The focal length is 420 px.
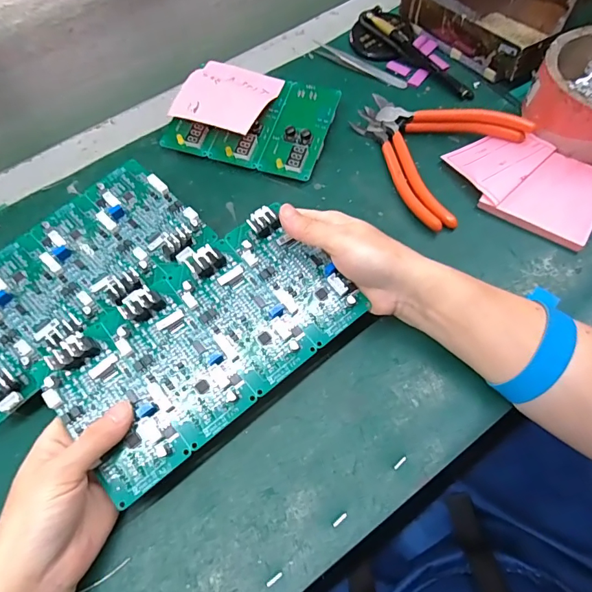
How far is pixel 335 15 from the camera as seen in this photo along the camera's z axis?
1.624ft

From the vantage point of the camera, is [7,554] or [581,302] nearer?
[7,554]

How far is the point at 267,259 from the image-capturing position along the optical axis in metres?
0.30

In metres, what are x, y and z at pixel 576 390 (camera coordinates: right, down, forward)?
(0.163, 0.055, 0.246)

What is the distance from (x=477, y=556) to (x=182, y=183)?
1.422ft

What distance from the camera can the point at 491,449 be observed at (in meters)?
0.52

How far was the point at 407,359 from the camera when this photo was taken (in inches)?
11.99

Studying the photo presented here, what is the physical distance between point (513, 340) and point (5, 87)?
568 mm

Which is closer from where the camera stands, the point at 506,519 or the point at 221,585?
the point at 221,585

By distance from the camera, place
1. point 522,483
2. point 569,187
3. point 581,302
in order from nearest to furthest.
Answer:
point 581,302 < point 569,187 < point 522,483

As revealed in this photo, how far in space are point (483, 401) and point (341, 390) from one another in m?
0.10

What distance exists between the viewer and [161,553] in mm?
255

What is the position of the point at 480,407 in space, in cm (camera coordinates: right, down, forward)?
(12.5, 7.5, 28.5)

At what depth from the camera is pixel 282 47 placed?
471 mm

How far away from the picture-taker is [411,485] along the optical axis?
0.865ft

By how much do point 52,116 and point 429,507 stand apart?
608mm

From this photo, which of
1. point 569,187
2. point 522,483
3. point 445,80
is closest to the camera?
point 569,187

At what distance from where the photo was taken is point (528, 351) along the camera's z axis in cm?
25.4

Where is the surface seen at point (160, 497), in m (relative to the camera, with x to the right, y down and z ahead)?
(-0.087, 0.130, 0.273)

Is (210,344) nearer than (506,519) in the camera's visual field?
Yes

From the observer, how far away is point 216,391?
26.7cm

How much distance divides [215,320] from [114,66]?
382mm

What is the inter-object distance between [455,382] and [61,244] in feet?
1.01
